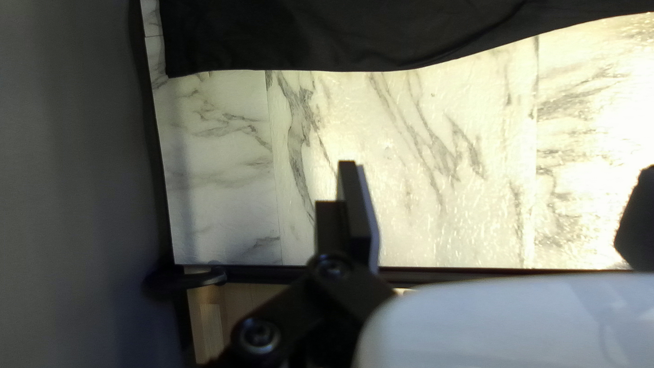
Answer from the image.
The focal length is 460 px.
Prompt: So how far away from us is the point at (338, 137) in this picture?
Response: Estimated at 56.5 centimeters.

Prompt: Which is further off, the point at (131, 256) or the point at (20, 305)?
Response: The point at (131, 256), I'd say.

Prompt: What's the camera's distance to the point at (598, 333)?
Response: Somewhere near 7.0 centimeters.

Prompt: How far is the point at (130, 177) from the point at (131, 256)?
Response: Somewhere around 10.3 centimeters.

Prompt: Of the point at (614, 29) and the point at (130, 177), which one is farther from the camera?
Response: The point at (130, 177), I'd say.

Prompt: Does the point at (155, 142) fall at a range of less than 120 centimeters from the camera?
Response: yes

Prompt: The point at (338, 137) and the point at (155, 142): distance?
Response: Roughly 24.8 centimeters in a straight line.

